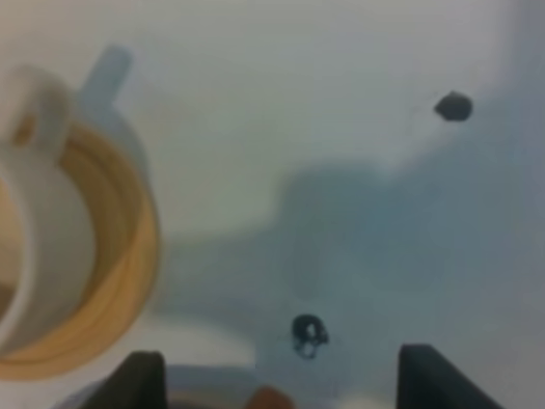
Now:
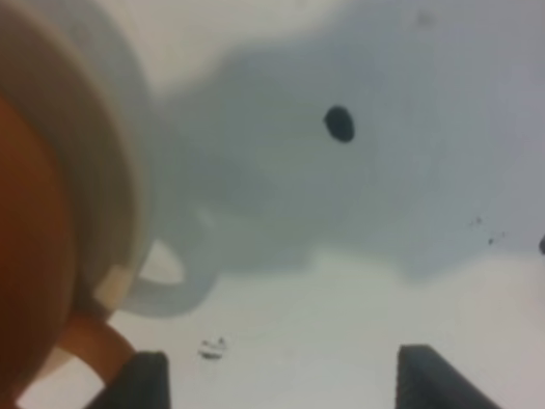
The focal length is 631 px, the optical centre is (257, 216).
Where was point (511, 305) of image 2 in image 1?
out of view
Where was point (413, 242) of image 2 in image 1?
out of view
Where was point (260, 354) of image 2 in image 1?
out of view
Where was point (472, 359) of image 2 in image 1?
out of view
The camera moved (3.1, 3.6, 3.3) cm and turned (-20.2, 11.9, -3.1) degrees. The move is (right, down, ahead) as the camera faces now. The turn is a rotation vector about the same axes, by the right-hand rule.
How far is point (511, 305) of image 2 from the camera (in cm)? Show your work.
Same point in image 1: out of view, so can't triangulate
Depth by eye ≈ 17.4 cm
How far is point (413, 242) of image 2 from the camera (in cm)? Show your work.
Same point in image 1: out of view, so can't triangulate
Depth by eye ≈ 16.5 cm
